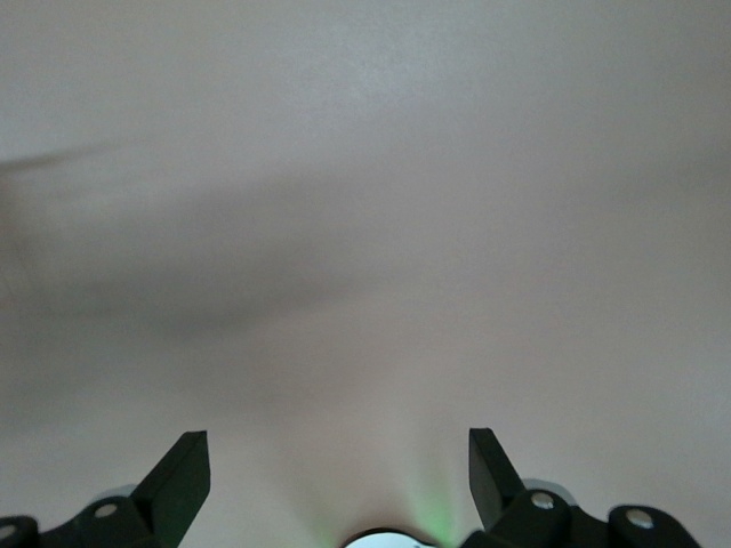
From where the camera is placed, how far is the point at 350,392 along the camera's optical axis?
0.577m

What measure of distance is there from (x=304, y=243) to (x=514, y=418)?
0.381m

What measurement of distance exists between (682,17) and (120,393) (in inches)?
30.41

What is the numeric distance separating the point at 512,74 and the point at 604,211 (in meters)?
0.200

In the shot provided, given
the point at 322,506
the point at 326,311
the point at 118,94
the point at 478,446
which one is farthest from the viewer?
the point at 322,506

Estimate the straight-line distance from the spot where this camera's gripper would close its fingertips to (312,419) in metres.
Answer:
0.445

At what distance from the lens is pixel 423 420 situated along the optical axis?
1.977ft

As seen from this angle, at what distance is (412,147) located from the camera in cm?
48.5

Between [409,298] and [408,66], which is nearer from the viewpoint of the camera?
[408,66]

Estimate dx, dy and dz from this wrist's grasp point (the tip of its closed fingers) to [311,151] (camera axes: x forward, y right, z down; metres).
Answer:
(0.311, -0.050, -0.194)

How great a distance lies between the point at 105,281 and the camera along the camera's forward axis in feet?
1.634

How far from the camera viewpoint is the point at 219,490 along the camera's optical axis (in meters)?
0.607

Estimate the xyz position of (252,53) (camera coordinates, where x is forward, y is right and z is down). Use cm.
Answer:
(43.9, -11.5, -22.3)

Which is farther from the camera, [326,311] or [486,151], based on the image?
[326,311]

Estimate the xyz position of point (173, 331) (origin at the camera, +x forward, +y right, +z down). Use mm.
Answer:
(526, -233, 67)

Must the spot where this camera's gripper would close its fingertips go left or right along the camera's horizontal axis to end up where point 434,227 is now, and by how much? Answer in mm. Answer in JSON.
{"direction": "right", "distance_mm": 88}

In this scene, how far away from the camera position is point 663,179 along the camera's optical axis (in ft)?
1.722

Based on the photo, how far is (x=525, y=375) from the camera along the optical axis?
59.5 cm

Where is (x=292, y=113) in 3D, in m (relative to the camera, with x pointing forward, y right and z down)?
(0.461, -0.079, -0.170)

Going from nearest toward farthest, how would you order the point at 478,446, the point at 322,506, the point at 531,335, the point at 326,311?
the point at 478,446 < the point at 326,311 < the point at 531,335 < the point at 322,506

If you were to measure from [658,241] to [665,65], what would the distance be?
0.204m

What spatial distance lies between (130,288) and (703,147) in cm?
68.8

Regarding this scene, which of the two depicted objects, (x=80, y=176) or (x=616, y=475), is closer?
(x=80, y=176)

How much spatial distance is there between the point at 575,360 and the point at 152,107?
1.950 feet

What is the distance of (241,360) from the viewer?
0.546m

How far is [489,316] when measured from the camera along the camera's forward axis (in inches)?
22.08

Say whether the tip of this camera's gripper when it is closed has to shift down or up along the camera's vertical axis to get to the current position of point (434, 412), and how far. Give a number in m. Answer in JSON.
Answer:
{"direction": "down", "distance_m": 0.127}
